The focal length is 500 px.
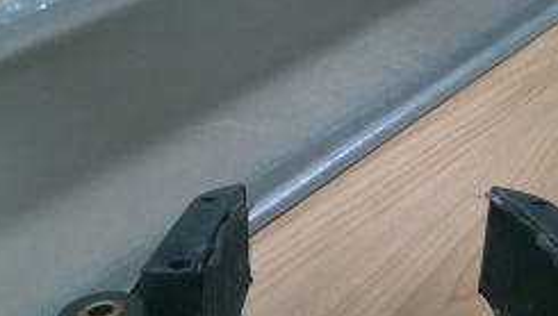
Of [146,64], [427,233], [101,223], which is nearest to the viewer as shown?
[427,233]

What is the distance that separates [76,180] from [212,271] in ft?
0.594

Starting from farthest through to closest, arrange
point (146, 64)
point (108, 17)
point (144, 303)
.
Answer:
point (108, 17)
point (146, 64)
point (144, 303)

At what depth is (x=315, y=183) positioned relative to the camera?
0.216 m

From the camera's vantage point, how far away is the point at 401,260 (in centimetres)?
18.5

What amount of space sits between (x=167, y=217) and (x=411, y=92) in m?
0.135

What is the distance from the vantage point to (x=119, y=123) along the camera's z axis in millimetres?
262

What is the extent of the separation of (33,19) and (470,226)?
31.1 centimetres

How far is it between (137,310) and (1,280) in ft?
0.539

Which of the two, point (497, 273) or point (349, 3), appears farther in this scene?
point (349, 3)

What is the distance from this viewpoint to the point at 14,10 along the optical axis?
352mm

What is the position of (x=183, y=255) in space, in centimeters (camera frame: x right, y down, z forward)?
(-1.5, 1.5, 7.7)

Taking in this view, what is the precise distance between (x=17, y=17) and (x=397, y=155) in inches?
10.91

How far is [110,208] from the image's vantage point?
8.76 inches

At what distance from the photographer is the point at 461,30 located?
28.6 cm

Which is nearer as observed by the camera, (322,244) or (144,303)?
(144,303)

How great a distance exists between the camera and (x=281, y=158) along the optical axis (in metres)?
0.231

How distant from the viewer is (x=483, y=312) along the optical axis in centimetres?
16.6

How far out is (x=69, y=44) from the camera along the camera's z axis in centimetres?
32.1

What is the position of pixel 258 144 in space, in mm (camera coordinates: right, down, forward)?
(-9, -6, 239)

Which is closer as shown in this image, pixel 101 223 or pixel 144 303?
pixel 144 303

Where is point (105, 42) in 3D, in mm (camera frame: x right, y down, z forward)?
(-105, -70, 318)

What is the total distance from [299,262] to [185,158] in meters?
0.082
